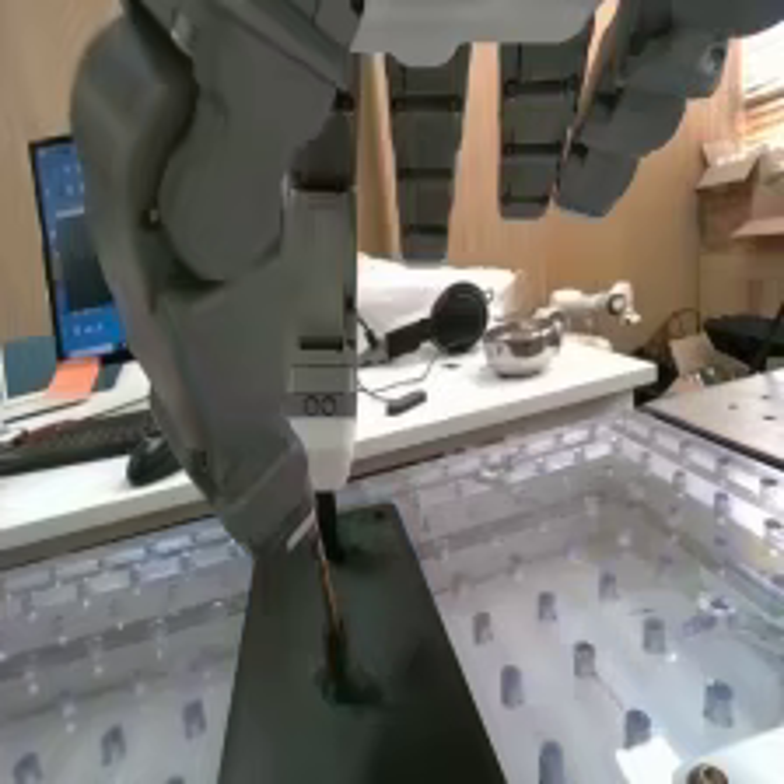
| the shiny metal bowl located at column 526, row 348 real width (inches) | 4 |
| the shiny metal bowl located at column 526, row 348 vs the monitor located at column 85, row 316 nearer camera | shiny metal bowl |
